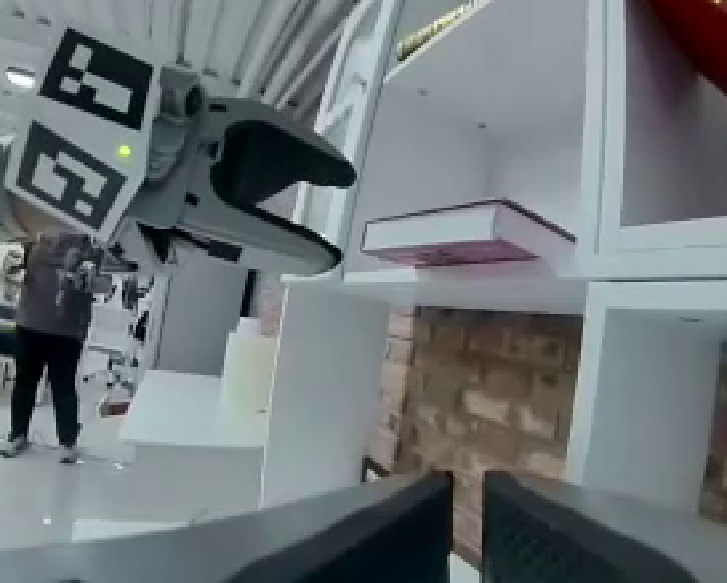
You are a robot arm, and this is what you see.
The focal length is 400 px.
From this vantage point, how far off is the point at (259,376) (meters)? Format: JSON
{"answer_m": 1.87}
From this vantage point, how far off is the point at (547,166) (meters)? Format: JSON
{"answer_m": 0.56}
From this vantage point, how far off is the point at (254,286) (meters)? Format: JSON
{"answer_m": 2.84}
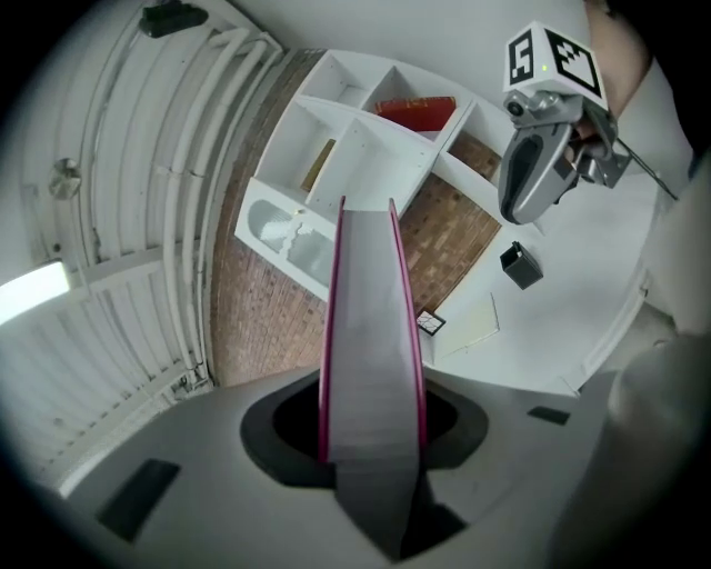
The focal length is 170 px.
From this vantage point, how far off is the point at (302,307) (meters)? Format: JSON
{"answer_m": 1.14}
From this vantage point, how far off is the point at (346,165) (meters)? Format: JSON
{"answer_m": 0.64}
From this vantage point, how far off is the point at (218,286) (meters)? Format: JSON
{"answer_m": 1.36}
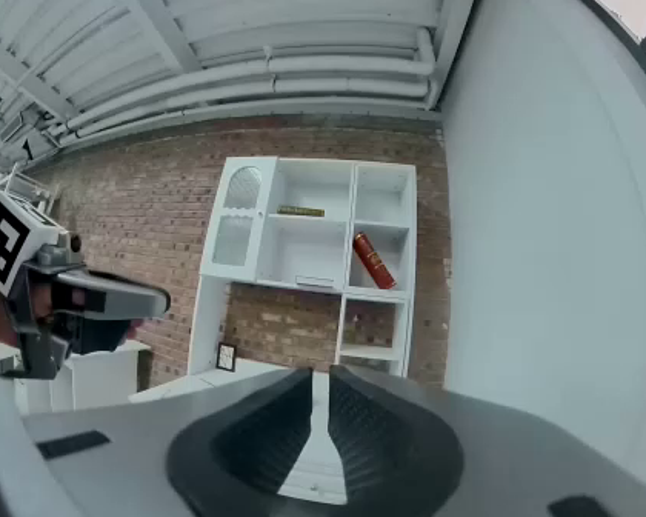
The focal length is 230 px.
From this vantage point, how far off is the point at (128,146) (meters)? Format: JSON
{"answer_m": 1.74}
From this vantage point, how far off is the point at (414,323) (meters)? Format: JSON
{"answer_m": 1.21}
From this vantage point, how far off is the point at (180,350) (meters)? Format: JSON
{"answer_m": 1.32}
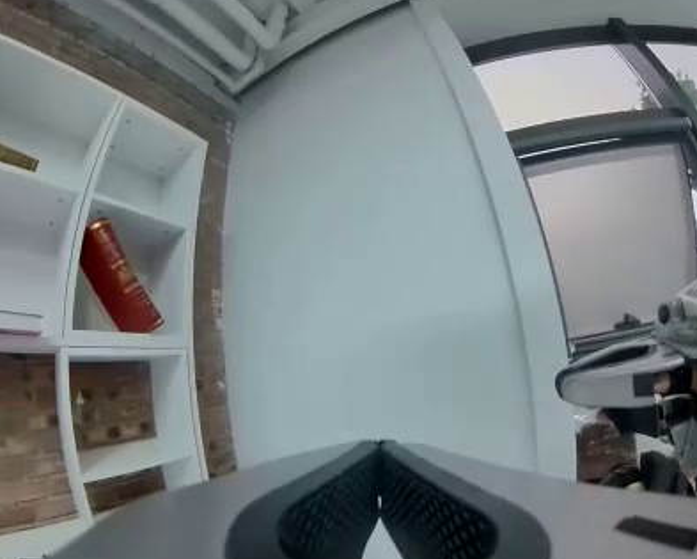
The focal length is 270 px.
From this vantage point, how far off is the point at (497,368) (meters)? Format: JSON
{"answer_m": 0.56}
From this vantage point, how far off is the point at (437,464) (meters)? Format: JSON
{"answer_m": 0.08}
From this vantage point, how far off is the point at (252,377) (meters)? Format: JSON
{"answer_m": 0.92}
